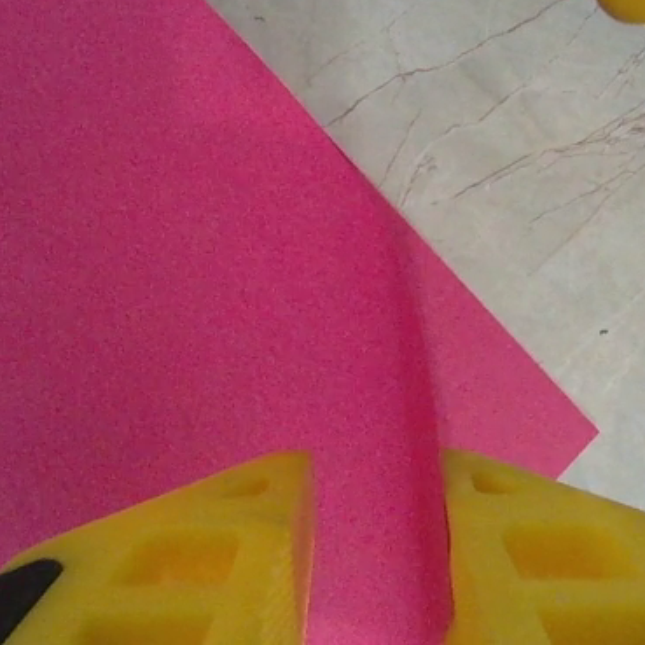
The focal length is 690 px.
How far is the pink paper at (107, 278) from the end effector fingertips?
55 millimetres
